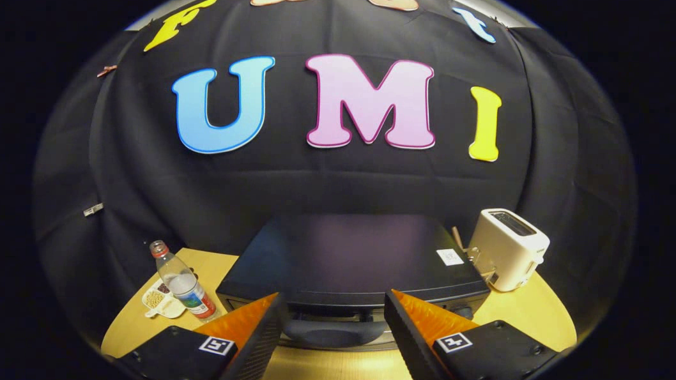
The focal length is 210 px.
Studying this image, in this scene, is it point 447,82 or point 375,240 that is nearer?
point 375,240

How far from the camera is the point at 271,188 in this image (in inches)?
21.75

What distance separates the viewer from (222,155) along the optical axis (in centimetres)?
51.3

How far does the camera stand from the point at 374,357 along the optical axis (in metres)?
0.224

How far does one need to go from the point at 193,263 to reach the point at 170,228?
0.754 ft

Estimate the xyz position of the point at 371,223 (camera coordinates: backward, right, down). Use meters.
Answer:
(-0.337, 0.055, 0.062)

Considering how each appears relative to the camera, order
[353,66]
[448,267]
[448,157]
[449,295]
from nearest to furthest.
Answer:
[449,295]
[448,267]
[353,66]
[448,157]

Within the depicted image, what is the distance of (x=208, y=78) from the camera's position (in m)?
0.438

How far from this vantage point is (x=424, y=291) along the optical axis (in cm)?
18.1

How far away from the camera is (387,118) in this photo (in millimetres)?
521

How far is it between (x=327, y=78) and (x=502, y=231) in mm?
607

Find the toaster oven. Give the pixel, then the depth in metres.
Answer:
[350,260], 0.240 metres

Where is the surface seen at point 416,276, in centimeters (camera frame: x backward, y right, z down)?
(-20.6, 8.9, 11.0)

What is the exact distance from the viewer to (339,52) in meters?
0.459

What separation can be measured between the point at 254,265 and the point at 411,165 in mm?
495

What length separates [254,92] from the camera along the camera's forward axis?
0.472 m

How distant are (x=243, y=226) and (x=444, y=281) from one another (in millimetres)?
564

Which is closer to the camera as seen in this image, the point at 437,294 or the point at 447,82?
the point at 437,294
